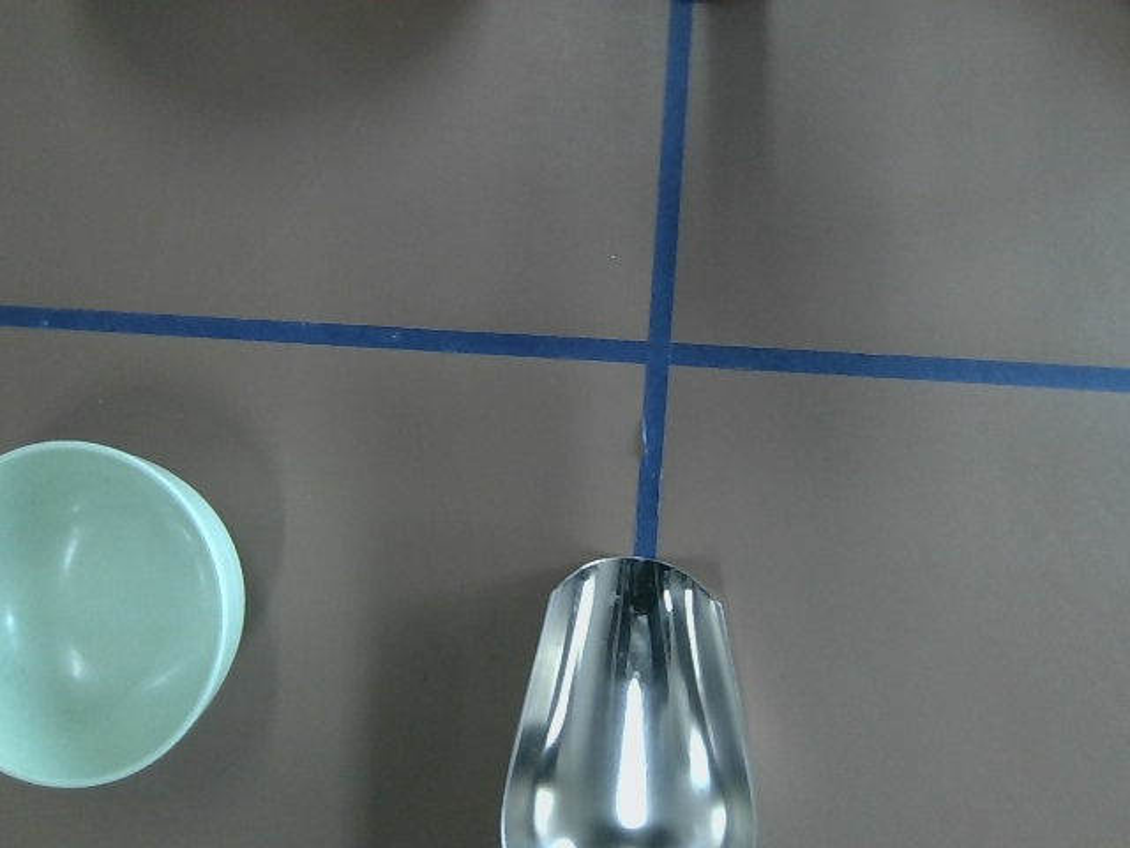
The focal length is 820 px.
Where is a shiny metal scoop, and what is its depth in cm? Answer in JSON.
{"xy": [625, 723], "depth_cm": 32.9}
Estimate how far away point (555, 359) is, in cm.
36.1
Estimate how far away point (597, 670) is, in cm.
33.5
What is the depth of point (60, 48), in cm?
38.7
